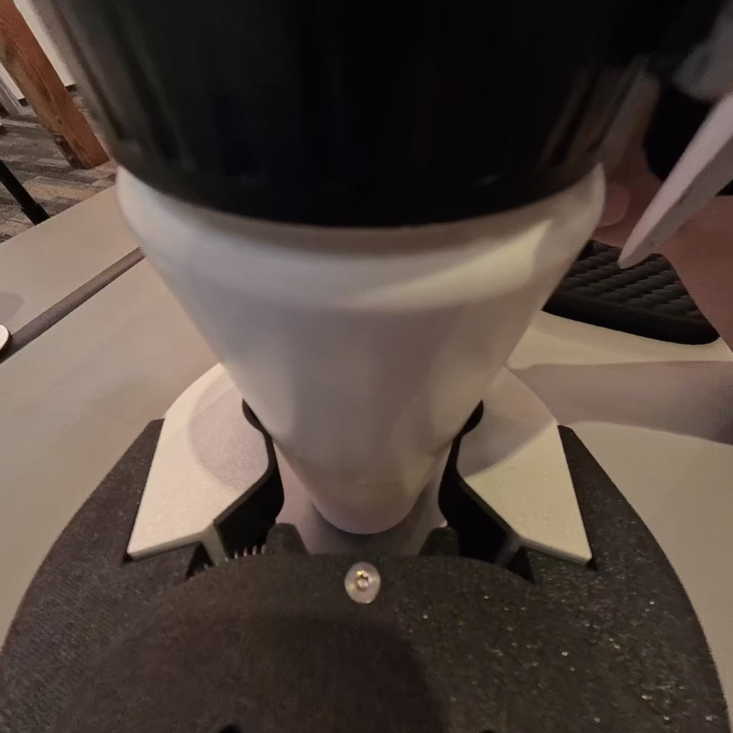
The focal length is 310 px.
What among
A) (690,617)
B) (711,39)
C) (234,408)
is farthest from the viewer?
(234,408)

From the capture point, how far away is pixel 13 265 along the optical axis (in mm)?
333

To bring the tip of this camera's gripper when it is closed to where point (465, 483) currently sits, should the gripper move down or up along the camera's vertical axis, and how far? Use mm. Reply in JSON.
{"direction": "down", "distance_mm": 34}

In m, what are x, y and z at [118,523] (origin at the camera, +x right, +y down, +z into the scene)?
(-0.049, 0.031, 0.060)

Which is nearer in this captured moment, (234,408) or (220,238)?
(220,238)

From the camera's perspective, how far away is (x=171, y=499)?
0.065 meters

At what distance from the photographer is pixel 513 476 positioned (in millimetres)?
72

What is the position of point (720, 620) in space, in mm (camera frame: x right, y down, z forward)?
(178, 128, 155)

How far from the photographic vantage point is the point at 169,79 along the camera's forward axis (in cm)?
2.8

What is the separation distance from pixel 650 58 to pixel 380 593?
0.260 feet

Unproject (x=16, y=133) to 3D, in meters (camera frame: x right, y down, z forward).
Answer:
(-3.067, -2.045, 2.698)

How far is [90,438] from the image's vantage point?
0.213 metres

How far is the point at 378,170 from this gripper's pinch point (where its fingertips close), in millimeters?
114

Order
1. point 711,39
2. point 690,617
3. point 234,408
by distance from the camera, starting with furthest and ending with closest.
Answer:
point 234,408, point 690,617, point 711,39

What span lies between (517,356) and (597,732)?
0.818 feet

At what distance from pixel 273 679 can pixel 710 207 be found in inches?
8.14

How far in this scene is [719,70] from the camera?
0.090ft

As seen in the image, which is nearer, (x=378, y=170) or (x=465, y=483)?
(x=378, y=170)

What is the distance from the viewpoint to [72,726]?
36 mm

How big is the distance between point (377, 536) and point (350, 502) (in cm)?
9.0

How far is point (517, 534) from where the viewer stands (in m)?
0.060

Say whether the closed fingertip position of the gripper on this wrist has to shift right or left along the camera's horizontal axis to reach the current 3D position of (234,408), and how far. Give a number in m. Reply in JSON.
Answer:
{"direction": "left", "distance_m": 0.038}

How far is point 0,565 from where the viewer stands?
6.60 inches

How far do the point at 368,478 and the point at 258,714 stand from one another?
2.04 inches

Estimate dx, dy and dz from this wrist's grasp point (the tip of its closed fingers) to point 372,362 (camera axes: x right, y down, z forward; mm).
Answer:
(2, 7, -98)

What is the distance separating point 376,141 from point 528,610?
65 mm
